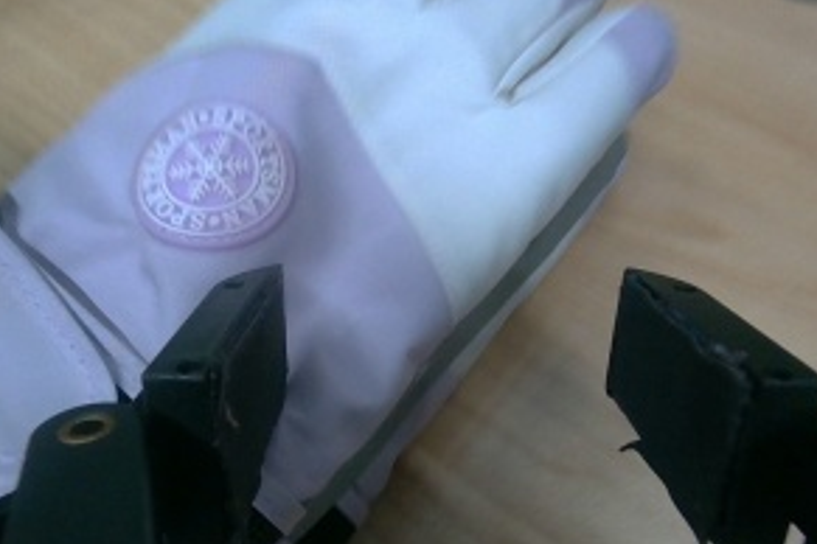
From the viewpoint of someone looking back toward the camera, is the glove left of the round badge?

yes

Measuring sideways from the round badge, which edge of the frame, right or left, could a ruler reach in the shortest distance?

left

